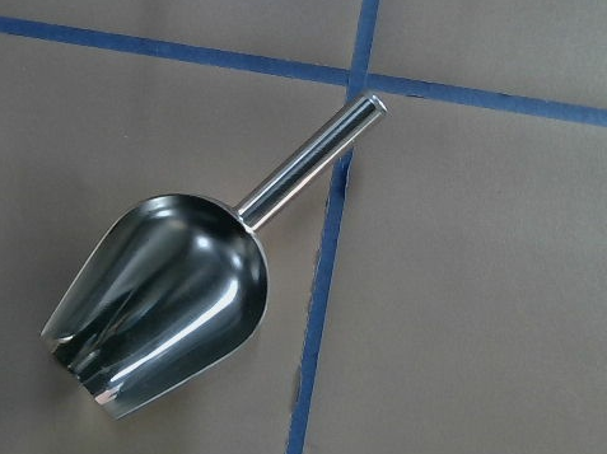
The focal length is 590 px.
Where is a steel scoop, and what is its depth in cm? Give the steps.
Position in the image: (168, 295)
Opposite edges: (74, 374), (382, 104)
Apparent size = √((382 - 74)² + (374 - 104)²) = 410 px
Actual size ≈ 23.4 cm
Distance = focal length × actual size / apparent size = 590 × 23.4 / 410 = 33.7 cm
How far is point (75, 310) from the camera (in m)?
0.35
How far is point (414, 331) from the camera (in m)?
0.36
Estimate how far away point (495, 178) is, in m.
0.36
